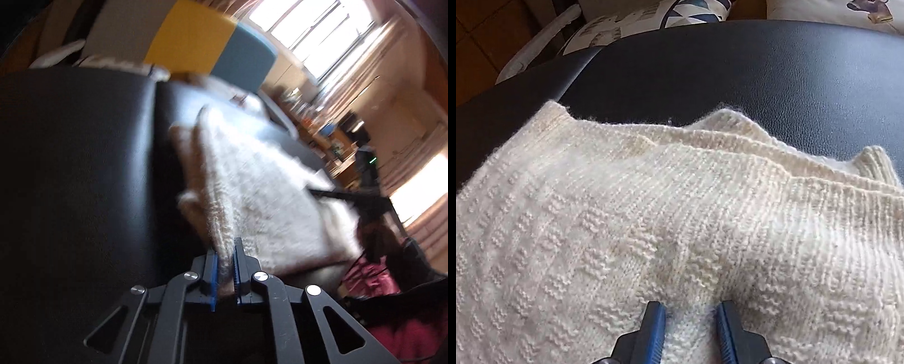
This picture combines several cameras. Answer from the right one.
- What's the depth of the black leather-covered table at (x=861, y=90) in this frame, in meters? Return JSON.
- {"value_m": 0.204}
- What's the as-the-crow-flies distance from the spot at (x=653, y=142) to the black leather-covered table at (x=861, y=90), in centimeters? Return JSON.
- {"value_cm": 17.9}
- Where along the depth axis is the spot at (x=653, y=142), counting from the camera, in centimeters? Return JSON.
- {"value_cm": 19.2}
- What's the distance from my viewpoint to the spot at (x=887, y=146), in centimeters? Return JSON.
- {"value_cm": 16.6}
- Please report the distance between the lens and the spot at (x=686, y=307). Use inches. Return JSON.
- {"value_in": 4.4}
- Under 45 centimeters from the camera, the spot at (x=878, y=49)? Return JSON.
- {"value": true}
